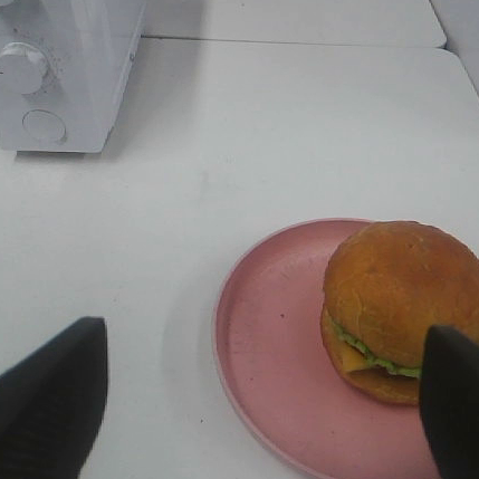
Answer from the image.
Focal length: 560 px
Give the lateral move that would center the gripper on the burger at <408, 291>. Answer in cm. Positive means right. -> 7.6
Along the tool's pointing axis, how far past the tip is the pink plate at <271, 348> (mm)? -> 227
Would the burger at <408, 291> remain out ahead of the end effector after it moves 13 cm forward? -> Yes.
